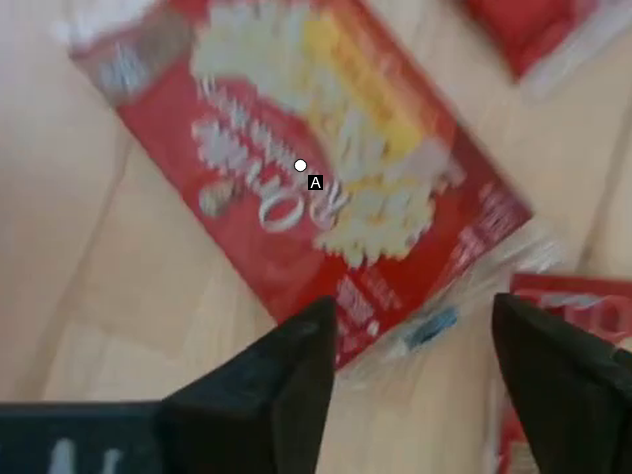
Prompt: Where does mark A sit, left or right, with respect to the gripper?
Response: Left.

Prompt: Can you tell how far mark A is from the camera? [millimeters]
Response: ~161 mm.

